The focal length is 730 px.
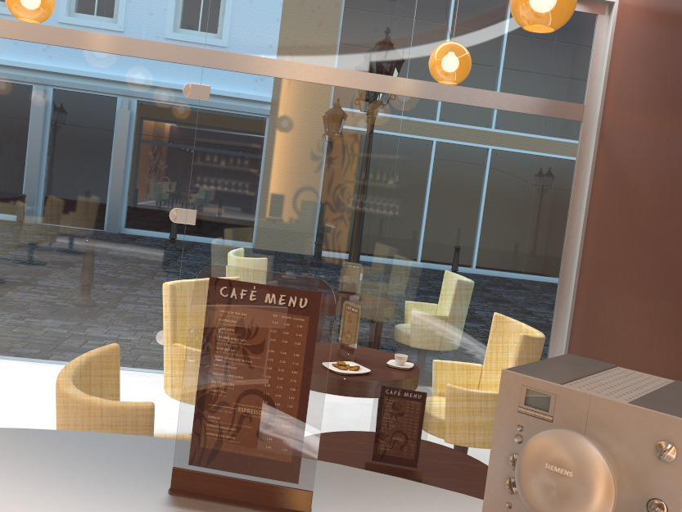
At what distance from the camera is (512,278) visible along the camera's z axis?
20.2 feet

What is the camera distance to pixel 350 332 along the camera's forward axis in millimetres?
4328

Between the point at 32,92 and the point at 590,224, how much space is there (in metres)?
4.60

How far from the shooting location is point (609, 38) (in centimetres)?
595

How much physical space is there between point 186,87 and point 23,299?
212 cm

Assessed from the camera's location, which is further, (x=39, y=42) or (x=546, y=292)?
(x=546, y=292)

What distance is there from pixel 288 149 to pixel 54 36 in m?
1.99

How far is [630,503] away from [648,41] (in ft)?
16.9

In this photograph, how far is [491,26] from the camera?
19.5 ft

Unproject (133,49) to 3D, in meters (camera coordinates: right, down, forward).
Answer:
(-1.62, -1.62, 5.71)

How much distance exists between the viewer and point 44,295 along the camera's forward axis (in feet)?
19.2

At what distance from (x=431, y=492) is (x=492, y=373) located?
324 cm

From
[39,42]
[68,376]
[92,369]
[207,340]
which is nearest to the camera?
[207,340]

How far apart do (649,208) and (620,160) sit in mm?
672

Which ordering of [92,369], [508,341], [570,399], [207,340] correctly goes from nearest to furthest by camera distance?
[570,399] → [207,340] → [92,369] → [508,341]

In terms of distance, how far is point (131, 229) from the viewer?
586 centimetres

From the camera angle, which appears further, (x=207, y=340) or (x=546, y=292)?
(x=546, y=292)

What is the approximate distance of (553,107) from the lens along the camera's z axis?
19.8 ft

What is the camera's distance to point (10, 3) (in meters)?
4.63

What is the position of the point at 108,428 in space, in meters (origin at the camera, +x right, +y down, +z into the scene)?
(-0.65, 0.48, 2.06)

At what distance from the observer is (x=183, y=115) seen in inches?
228

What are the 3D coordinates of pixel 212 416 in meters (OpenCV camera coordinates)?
(-0.23, 0.29, 1.31)

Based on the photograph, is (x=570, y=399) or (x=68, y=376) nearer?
(x=570, y=399)
